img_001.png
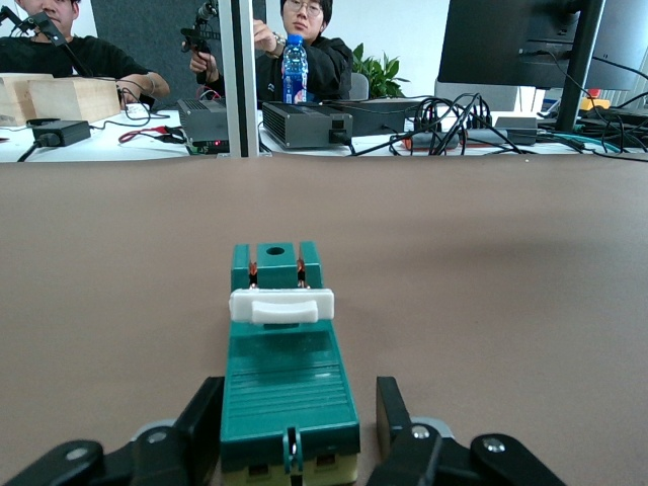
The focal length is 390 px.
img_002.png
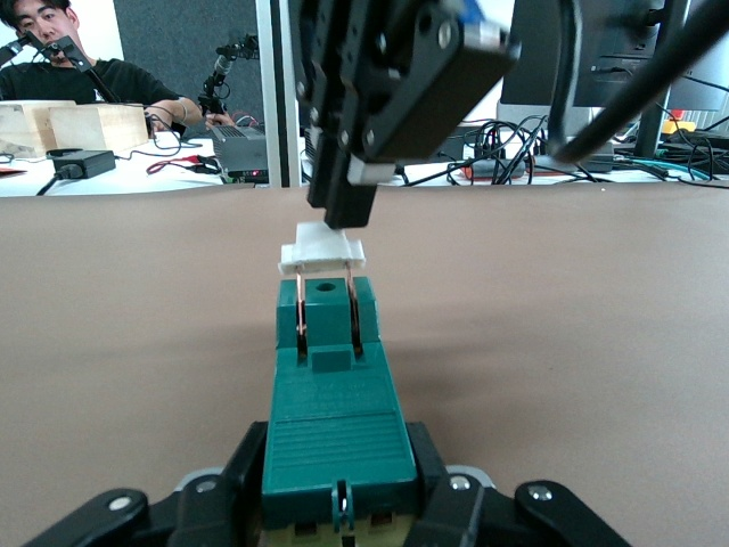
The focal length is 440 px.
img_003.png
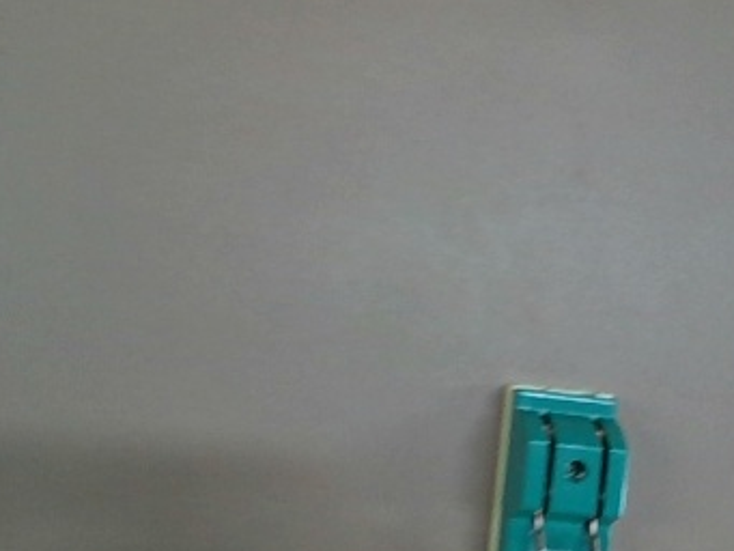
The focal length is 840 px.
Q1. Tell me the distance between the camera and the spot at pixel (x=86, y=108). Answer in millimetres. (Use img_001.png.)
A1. approximately 866mm

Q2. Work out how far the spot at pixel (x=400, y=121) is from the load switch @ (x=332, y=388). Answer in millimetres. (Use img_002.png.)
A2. approximately 91mm

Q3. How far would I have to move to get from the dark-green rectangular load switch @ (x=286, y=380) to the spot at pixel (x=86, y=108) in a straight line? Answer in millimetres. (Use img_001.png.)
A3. approximately 969mm

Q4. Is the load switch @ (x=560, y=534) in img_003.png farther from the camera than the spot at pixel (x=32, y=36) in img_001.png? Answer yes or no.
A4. no

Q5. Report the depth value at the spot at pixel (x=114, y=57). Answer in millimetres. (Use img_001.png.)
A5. approximately 1600mm

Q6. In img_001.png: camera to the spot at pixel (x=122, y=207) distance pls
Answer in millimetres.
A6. approximately 372mm

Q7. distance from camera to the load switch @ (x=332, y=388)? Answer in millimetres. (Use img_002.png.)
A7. approximately 147mm

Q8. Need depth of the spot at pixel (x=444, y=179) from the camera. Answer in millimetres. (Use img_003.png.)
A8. approximately 373mm

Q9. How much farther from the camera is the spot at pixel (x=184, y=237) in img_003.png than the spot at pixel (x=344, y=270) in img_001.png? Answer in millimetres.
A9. 98mm

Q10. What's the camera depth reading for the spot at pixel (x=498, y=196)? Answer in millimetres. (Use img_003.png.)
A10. approximately 374mm

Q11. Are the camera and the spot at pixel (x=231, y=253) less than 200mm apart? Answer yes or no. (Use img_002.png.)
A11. no

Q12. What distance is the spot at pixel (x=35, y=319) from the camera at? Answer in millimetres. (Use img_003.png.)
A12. approximately 360mm

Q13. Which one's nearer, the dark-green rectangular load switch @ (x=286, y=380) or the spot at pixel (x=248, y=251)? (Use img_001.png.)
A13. the dark-green rectangular load switch @ (x=286, y=380)

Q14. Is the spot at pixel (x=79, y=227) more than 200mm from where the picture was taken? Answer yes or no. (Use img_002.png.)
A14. yes

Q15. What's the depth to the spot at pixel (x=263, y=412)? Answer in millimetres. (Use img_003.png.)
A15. approximately 362mm

